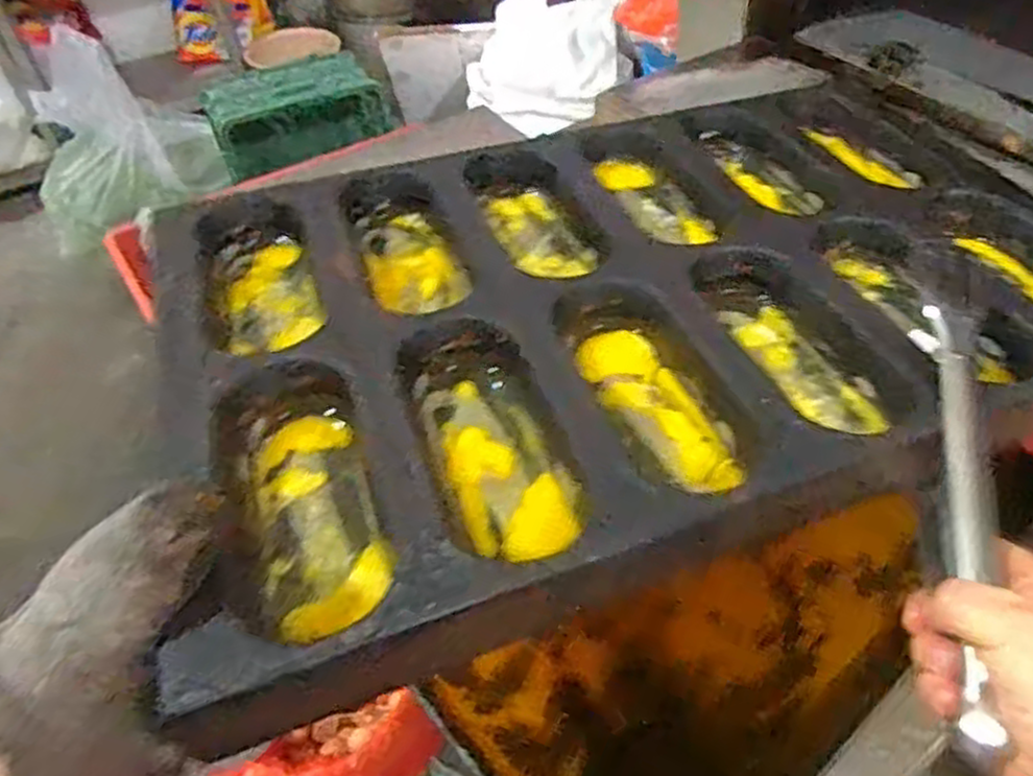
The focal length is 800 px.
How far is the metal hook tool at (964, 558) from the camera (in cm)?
39.5
